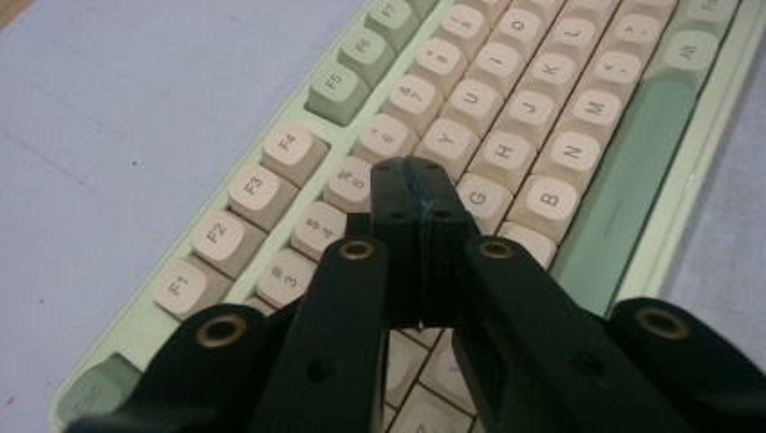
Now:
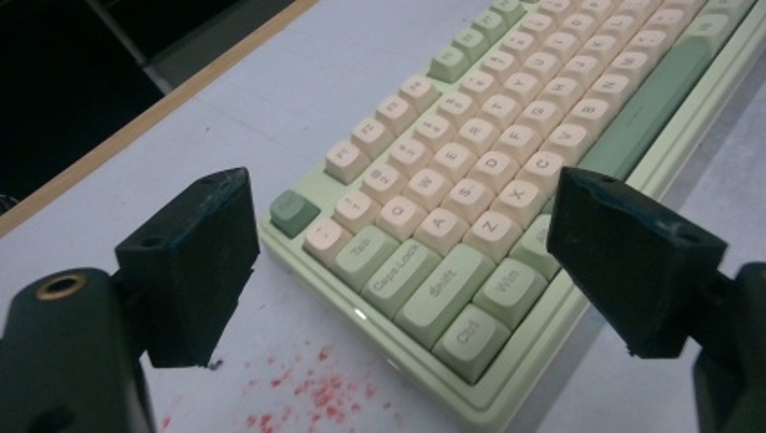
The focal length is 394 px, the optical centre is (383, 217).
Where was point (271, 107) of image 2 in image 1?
[78, 120]
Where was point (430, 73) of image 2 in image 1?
[310, 104]
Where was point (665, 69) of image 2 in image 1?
[645, 126]
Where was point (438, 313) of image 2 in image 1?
out of view
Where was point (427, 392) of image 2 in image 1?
out of view
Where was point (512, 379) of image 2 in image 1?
out of view
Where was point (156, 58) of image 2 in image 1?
out of view
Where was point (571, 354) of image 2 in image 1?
out of view
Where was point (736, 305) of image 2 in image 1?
on the gripper
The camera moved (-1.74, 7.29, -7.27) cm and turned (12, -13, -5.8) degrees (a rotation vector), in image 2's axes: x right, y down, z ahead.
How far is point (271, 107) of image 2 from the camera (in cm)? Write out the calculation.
Same point in image 1: (78, 120)
Lens distortion: small
Without the rotation = (78, 120) rotated by (-12, 13, 5.8) degrees = (214, 190)
Shift in y = 190 - 107 = 83 px
Pixels from centre = 190 - 217 = -27 px
Depth = (focal length * move down - pixels from centre * move ahead) / shift = (394 * 7.29 - (-27) * (-7.27)) / 83 = (2872.26 - 196.29) / 83 = 2675.97 / 83 = 32.2 cm
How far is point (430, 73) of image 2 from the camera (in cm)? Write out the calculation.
Same point in image 1: (310, 104)
Lens distortion: small
Without the rotation = (310, 104) rotated by (-12, 13, 5.8) degrees = (409, 189)
Shift in y = 189 - 73 = 116 px
Pixels from centre = 189 - 217 = -28 px
Depth = (focal length * move down - pixels from centre * move ahead) / shift = (394 * 7.29 - (-28) * (-7.27)) / 116 = (2872.26 - 203.56) / 116 = 2668.7 / 116 = 23.0 cm
